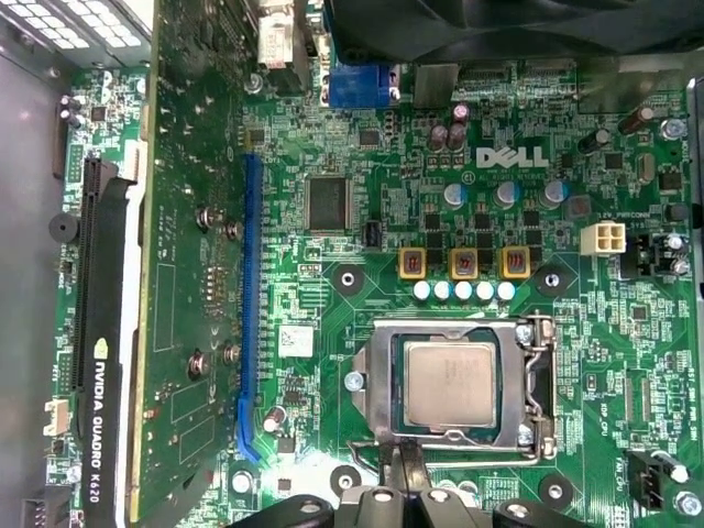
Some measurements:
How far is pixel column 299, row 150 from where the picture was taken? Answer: ~6.7 inches
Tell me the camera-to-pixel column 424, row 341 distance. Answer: ~6.2 inches
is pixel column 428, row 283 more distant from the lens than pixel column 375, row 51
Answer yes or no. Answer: yes
